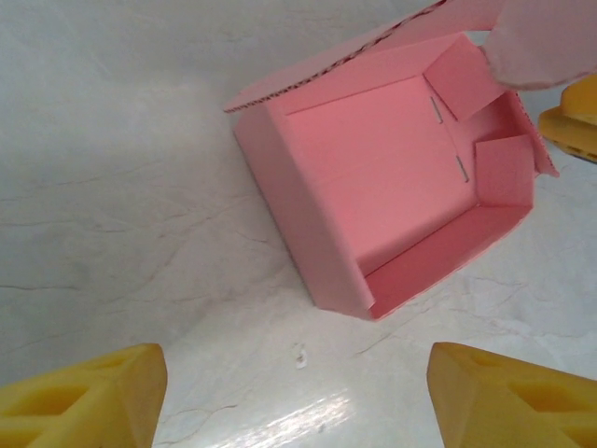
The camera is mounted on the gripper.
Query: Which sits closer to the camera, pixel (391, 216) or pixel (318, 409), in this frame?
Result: pixel (318, 409)
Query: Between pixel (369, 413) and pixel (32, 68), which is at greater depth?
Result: pixel (369, 413)
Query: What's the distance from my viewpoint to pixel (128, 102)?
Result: around 16.3 cm
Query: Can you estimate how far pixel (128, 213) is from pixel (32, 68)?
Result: around 7.0 cm
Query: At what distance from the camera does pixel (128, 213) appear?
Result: around 15.6 cm
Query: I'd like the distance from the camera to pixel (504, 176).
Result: around 24.1 cm
